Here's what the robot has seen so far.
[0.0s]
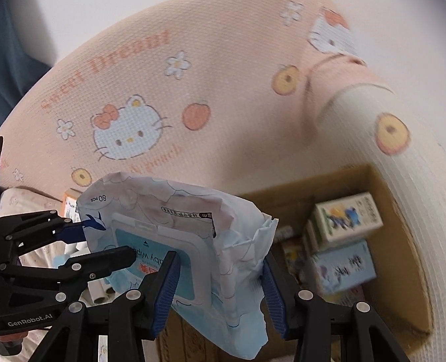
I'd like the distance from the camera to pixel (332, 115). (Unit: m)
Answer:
0.289
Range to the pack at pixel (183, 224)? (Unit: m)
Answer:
0.109
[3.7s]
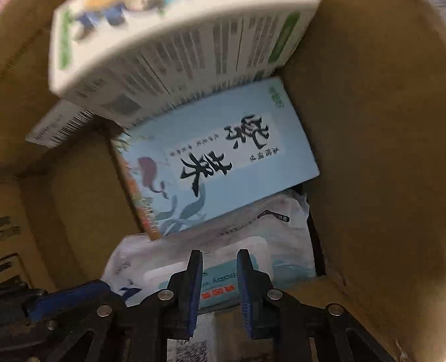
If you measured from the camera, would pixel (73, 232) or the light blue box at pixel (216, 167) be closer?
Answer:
light blue box at pixel (216, 167)
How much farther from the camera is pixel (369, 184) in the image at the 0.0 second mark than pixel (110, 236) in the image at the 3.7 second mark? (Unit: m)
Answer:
0.044
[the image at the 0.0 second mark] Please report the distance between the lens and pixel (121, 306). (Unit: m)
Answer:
0.060
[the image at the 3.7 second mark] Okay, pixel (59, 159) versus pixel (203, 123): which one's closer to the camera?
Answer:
pixel (203, 123)
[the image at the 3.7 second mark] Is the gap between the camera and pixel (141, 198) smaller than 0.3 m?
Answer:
Yep
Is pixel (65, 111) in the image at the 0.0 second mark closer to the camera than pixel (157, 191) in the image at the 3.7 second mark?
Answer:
Nope
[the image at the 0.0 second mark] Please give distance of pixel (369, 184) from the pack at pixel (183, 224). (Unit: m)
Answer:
0.249
